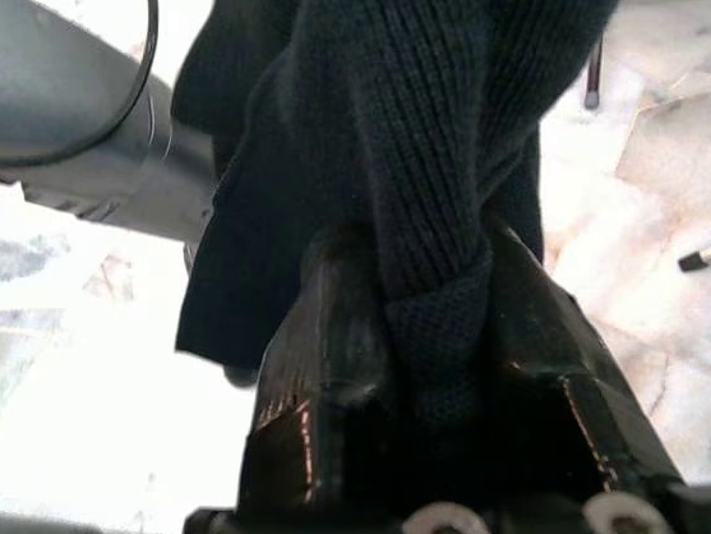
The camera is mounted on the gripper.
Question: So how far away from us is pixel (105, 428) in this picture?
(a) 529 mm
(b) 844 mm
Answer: b

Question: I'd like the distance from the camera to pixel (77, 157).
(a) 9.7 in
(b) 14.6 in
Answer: a

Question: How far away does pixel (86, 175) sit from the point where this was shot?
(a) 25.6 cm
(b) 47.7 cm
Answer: a

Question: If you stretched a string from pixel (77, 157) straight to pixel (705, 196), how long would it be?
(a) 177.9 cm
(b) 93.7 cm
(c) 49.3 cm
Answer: b

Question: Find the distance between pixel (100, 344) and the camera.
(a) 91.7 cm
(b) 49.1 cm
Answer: a

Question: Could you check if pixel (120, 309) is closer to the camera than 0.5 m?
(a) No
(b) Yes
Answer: a

